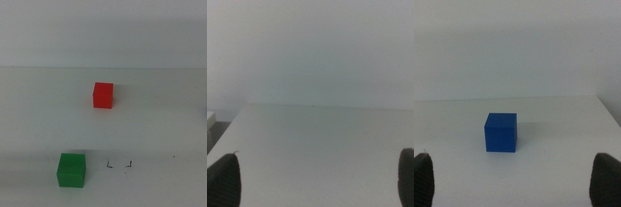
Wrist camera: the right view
The blue cube @ 501,131 is roughly 5 cm across.
The blue cube @ 501,131 is at a depth of 43 cm.
